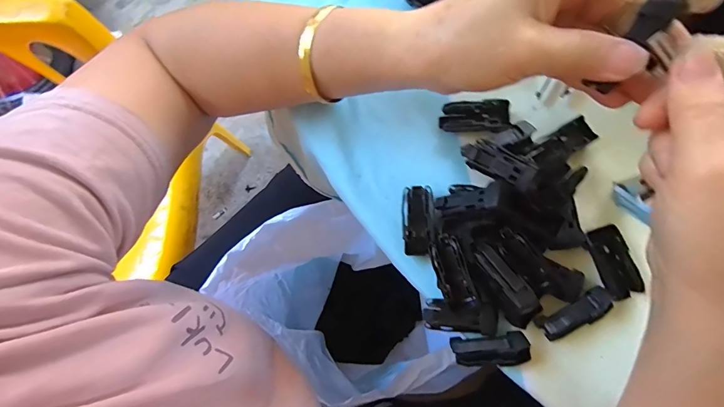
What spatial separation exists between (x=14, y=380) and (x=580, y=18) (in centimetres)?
30.1

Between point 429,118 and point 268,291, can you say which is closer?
point 429,118

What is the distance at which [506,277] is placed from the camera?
228 mm

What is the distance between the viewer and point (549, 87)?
272 millimetres

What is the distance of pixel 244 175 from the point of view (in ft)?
3.75

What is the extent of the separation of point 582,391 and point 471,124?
0.614 ft

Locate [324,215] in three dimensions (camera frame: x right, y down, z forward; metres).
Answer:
(-0.044, 0.013, 0.443)

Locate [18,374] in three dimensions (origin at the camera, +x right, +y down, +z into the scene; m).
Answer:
(-0.143, 0.071, 0.161)

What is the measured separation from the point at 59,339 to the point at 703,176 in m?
0.28

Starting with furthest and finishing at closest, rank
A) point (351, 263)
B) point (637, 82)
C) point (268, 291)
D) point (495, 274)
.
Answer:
point (351, 263), point (268, 291), point (495, 274), point (637, 82)

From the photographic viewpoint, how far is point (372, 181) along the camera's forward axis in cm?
27.8

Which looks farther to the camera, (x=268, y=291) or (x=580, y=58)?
(x=268, y=291)

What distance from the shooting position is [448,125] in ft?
0.88

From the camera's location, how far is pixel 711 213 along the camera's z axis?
149mm

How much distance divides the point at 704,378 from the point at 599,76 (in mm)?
139

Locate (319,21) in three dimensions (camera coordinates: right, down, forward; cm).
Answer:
(-2.5, -10.5, 22.2)

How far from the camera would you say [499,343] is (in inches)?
9.33

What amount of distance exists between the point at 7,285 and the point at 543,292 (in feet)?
0.89

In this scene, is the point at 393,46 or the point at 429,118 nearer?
the point at 393,46

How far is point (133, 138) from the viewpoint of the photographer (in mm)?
226

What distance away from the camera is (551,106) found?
0.28 metres

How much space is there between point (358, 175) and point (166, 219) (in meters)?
0.57

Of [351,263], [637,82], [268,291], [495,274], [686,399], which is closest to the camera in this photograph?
[686,399]
